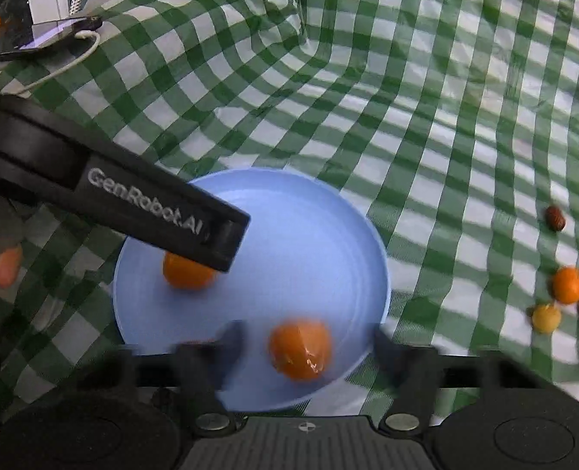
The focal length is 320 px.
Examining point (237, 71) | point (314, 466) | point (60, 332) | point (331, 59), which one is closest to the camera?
point (314, 466)

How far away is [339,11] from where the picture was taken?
0.42 metres

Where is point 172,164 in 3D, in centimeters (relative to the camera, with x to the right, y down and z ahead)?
(-12.1, -7.4, 31.3)

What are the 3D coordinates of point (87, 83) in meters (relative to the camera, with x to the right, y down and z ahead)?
(-0.190, -0.143, 0.233)

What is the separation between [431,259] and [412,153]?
148 mm

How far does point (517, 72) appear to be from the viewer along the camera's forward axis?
355 mm

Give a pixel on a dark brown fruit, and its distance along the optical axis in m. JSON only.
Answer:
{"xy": [555, 217], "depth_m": 0.276}

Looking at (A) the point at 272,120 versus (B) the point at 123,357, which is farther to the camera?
(A) the point at 272,120

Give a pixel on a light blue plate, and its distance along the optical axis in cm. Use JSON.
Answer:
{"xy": [333, 240], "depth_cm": 25.9}

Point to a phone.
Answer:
(40,42)

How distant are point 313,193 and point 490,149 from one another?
0.27 metres

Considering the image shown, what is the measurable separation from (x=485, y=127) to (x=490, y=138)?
2.6 centimetres

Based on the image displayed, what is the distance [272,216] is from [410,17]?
1.280 ft

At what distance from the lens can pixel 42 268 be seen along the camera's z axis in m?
0.21

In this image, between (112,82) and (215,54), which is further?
(215,54)

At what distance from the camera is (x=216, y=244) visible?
94 mm

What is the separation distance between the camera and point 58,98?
0.693 ft

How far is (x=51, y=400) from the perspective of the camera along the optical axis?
52mm

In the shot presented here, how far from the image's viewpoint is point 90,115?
0.24 metres

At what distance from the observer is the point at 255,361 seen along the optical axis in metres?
0.20
